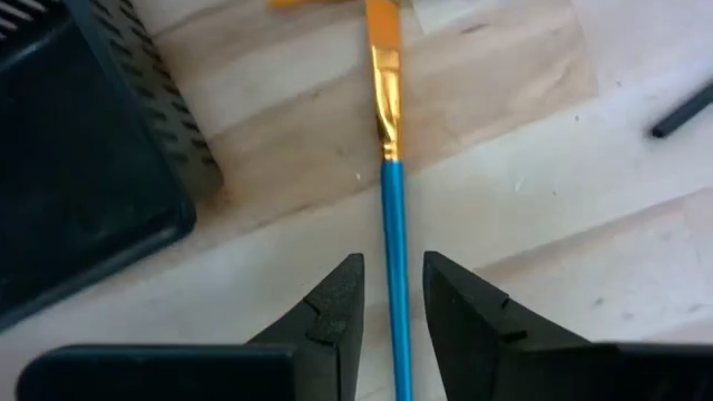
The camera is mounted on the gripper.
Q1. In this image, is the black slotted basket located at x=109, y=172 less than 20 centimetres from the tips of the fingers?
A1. yes

